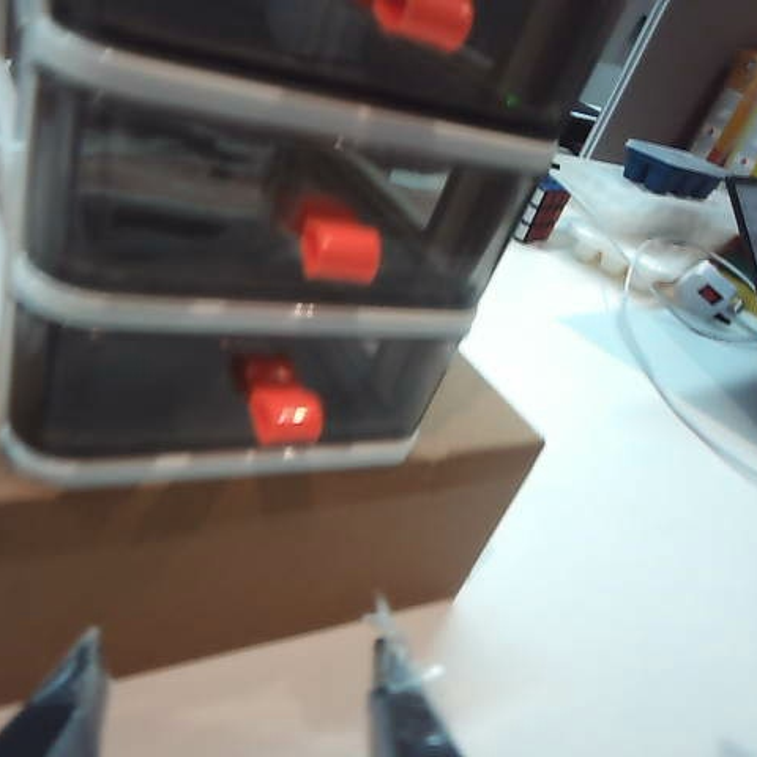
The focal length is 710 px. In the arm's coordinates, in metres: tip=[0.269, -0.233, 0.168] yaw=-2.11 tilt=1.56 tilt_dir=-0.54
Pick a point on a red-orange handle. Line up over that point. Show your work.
Red-orange handle: at (283, 415)
Spot straight below the gripper: below the image
Gap right in the image ≈ 0.008 m
Gap up in the image ≈ 0.098 m
Image right, in the arm's axes = (cos(yaw), sin(yaw)) = (cos(-2.11), sin(-2.11)) = (-0.513, -0.858)
Image up, in the arm's axes = (-sin(yaw), cos(yaw)) = (0.858, -0.513)
Move = gap right × image right + gap up × image up = 0.008 × (-0.513, -0.858) + 0.098 × (0.858, -0.513) = (0.080, -0.057) m
Target = tip + move = (0.269, -0.233) + (0.080, -0.057) = (0.349, -0.290) m
Distance to move = √(0.080² + (-0.057)²) = 0.098 m
Lined up to begin with (within 0.02 m)? 0.098 ≥ 0.02, so no
